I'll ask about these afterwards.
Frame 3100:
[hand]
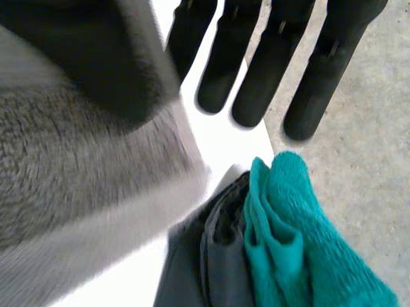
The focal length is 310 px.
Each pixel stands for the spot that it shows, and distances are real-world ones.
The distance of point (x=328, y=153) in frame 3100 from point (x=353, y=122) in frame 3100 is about 7.0 cm.
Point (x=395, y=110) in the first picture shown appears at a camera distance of 49.6 cm.
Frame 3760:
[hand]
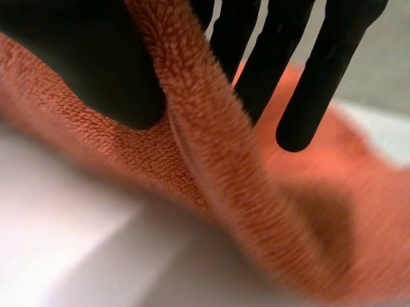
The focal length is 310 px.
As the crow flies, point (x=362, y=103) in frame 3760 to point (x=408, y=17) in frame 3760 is 15.8 cm.
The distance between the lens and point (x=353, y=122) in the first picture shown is 52.5 cm.
